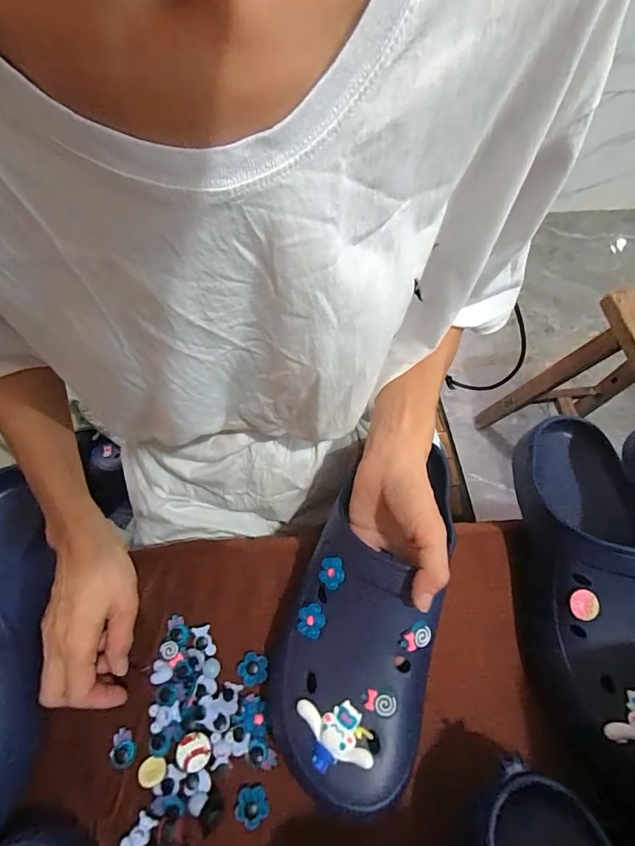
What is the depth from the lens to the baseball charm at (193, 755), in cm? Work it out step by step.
Opposite edges: (194, 731), (194, 773)
Real size across the line of sight: about 3.3 cm
Apparent size = 773 - 731 = 42 px
Focal length: about 440 px
Distance = focal length * real size / apparent size = 440 * 3.3 / 42 = 34.6 cm
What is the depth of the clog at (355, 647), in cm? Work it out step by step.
Opposite edges: (351, 482), (299, 782)
Real size across the line of sight: about 23.6 cm
Apparent size = sqrt((351 - 299)^2 + (782 - 482)^2) = 304 px
Distance = focal length * real size / apparent size = 440 * 23.6 / 304 = 34.2 cm
